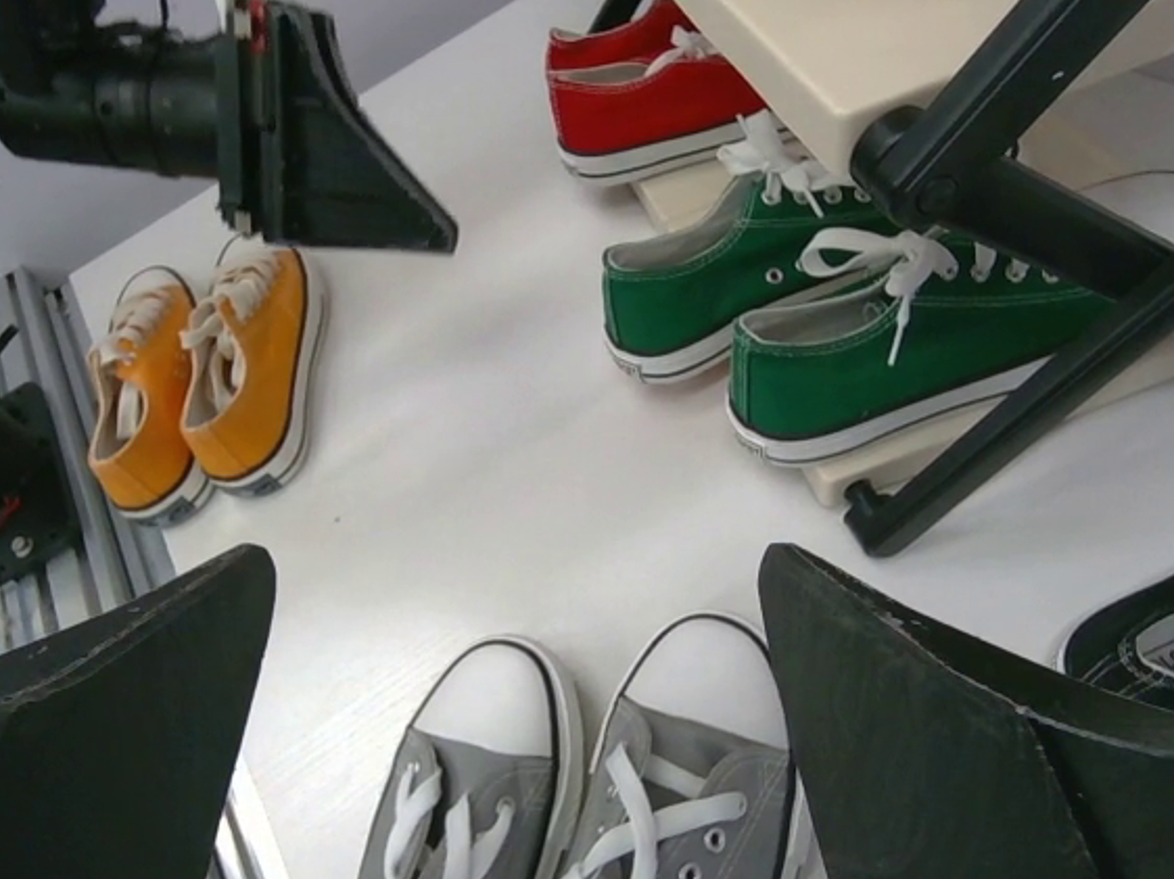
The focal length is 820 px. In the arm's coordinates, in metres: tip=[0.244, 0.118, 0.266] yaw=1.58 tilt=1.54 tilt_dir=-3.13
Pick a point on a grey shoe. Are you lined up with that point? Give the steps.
Grey shoe: pixel (690, 846)
Where the gripper would land if lowered vertically: (647, 822)
Gap right in the picture ≈ 0.014 m
Gap up in the picture ≈ -0.006 m
Picture right, in the arm's axes = (cos(yaw), sin(yaw)) = (cos(1.58), sin(1.58)) = (-0.009, 1.000)
Picture up, in the arm's axes = (-sin(yaw), cos(yaw)) = (-1.000, -0.009)
Move = gap right * picture right + gap up * picture up = 0.014 * (-0.009, 1.000) + (-0.006) * (-1.000, -0.009) = (0.006, 0.014) m
Target = tip + move = (0.244, 0.118) + (0.006, 0.014) = (0.250, 0.132) m
Length of the move = sqrt(0.006^2 + 0.014^2) = 0.015 m
Lined up (within 0.02 m)? 0.015 < 0.02, so yes
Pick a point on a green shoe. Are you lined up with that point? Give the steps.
Green shoe: pixel (834, 374)
Where the gripper would land if lowered vertically: (647, 822)
Gap right in the picture ≈ 0.104 m
Gap up in the picture ≈ 0.181 m
Picture right, in the arm's axes = (cos(yaw), sin(yaw)) = (cos(1.58), sin(1.58)) = (-0.009, 1.000)
Picture up, in the arm's axes = (-sin(yaw), cos(yaw)) = (-1.000, -0.009)
Move = gap right * picture right + gap up * picture up = 0.104 * (-0.009, 1.000) + 0.181 * (-1.000, -0.009) = (-0.182, 0.102) m
Target = tip + move = (0.244, 0.118) + (-0.182, 0.102) = (0.062, 0.220) m
Length of the move = sqrt((-0.182)^2 + 0.102^2) = 0.209 m
Lined up (within 0.02 m)? 0.209 >= 0.02, so no
